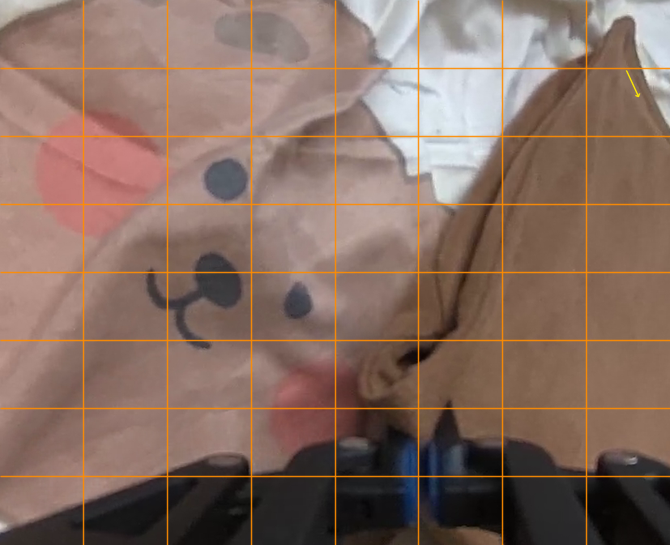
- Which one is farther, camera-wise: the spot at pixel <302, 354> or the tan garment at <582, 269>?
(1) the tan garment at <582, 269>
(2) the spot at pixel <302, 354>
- 1
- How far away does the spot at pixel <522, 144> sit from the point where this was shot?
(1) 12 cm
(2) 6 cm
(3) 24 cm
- 3
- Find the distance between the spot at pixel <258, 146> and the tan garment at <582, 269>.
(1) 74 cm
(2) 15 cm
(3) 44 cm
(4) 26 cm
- 2
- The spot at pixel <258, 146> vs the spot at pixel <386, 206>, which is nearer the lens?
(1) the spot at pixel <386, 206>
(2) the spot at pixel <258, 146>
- 2
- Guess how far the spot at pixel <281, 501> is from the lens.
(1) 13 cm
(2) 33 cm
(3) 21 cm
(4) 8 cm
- 4
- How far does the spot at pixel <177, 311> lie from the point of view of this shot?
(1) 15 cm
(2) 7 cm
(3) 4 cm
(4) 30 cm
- 1
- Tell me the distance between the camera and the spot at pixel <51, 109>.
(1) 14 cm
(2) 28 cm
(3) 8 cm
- 1
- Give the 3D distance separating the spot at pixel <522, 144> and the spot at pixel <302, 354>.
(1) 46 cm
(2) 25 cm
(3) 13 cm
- 3
